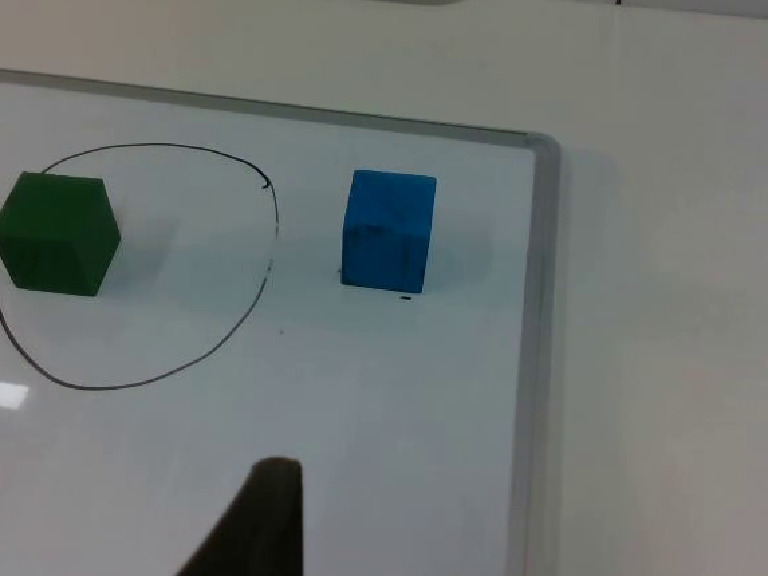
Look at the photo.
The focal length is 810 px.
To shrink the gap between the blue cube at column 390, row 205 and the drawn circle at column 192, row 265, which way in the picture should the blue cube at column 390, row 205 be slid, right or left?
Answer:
left
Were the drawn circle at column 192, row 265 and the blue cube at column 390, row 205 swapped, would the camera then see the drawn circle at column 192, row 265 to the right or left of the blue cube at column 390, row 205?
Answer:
right
